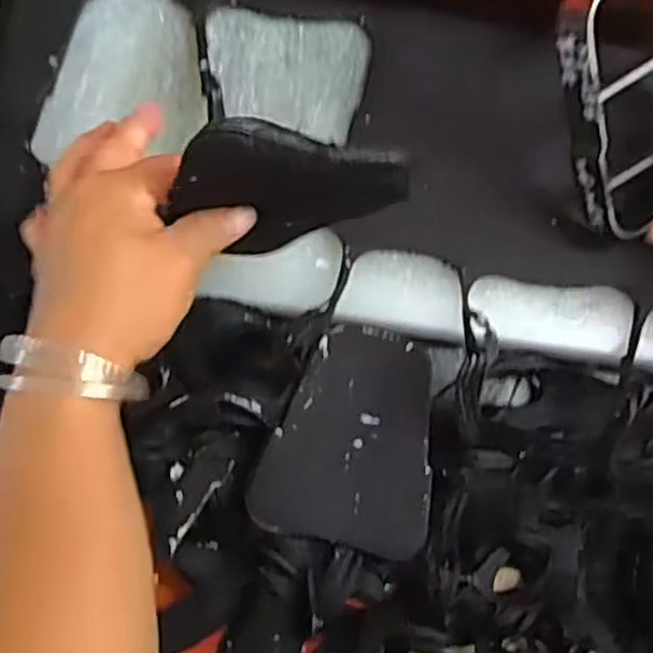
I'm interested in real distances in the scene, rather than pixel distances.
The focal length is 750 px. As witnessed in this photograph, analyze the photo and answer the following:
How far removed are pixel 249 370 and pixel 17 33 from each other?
0.833ft

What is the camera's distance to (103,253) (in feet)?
1.065

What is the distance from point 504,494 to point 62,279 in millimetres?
281

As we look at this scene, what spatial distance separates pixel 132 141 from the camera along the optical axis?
38.8cm

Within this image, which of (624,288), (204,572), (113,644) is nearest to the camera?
(113,644)

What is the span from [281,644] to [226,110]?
0.341 meters

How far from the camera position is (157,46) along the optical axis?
51.2 centimetres

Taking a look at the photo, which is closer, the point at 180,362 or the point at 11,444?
the point at 11,444

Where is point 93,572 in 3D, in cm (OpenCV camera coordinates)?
(-10.3, 10.9, 32.4)

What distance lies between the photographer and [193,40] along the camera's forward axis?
0.512 metres

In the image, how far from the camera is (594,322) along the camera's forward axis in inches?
18.95

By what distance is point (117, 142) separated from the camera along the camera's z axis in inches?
15.11

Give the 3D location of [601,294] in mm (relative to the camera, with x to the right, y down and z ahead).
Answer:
(178, -20, 480)

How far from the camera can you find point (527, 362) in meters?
0.496

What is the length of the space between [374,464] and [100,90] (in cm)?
29.7

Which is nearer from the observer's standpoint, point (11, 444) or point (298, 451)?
point (11, 444)

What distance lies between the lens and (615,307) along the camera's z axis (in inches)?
18.84

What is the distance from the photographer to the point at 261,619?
0.435 m

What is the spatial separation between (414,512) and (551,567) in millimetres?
90

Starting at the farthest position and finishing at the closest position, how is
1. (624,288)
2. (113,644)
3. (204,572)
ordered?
(624,288) → (204,572) → (113,644)

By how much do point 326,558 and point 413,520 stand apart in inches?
2.26

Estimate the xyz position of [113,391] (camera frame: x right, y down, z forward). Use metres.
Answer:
(-0.094, 0.029, 0.334)
